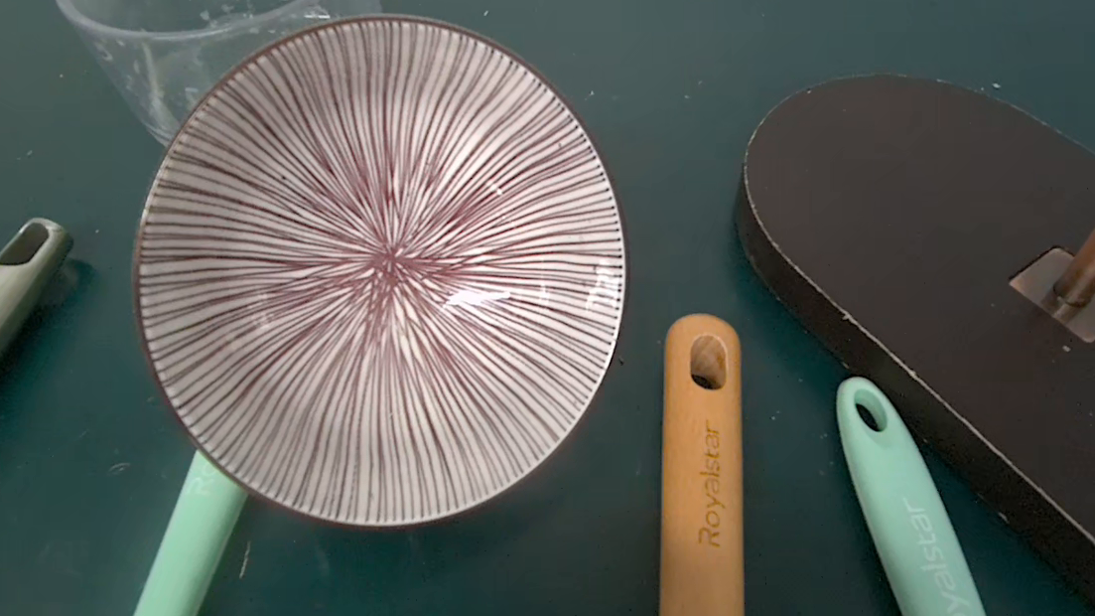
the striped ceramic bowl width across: 116 mm
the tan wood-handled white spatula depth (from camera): 163 mm
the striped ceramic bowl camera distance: 177 mm
